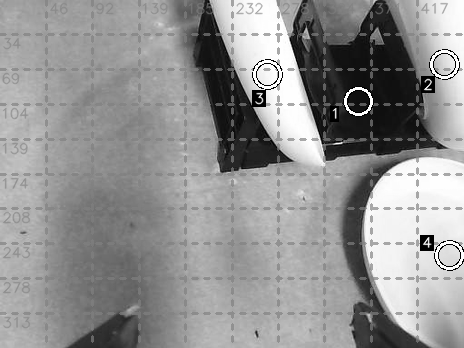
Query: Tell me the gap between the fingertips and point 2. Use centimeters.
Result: The straight-line distance between the gripper tips and point 2 is 23.1 cm.
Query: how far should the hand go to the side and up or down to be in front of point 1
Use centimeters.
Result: The lateral and vertical move bringing the gripper in line with point 1 is 10.4 cm right and 3.8 cm up.
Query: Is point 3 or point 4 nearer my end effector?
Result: In the comparison of point 3 and point 4, the gripper's nearest is point 3.
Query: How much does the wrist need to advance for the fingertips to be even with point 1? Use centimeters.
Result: Depth-wise, along the approach, point 1 lies in front of the fingers by 29.9 cm.
